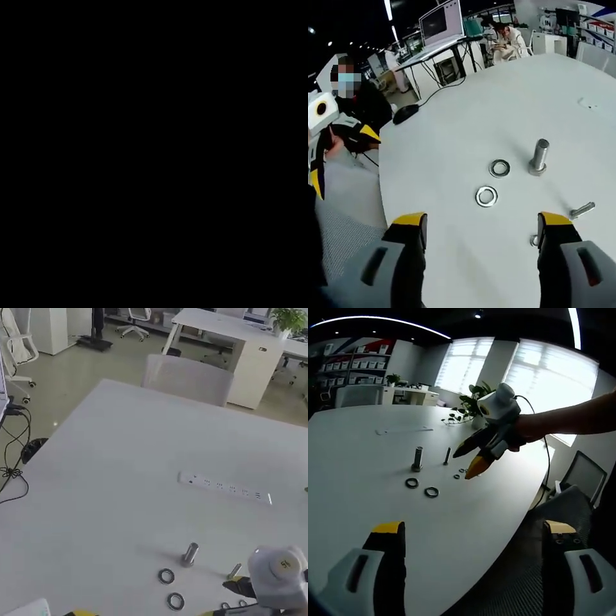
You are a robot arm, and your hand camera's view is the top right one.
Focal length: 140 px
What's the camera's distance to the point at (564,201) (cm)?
Approx. 15.9 cm.

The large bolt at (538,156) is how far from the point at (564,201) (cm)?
Approx. 8.9 cm.

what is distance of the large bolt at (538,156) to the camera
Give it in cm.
Approx. 16.6 cm.

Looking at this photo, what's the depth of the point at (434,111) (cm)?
Approx. 41.2 cm.

